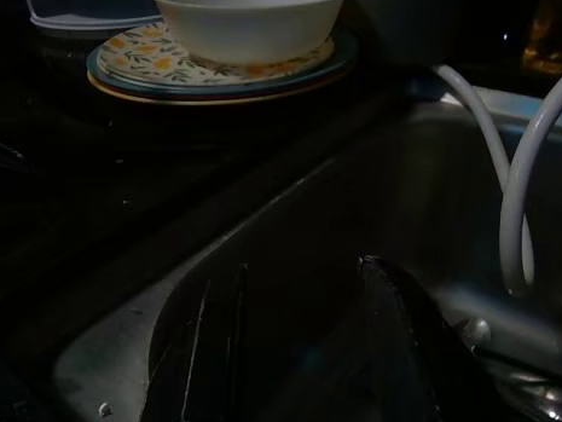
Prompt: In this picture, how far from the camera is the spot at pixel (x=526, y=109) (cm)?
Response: 39.8 cm

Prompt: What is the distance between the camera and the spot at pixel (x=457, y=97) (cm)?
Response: 42.5 cm

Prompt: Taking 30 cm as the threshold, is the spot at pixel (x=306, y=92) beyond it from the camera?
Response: yes

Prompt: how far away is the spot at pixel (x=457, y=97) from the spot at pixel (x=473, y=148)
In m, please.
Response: 0.049 m

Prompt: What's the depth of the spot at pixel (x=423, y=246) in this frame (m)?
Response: 0.461 m

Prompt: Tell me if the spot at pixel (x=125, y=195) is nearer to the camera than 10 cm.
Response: no

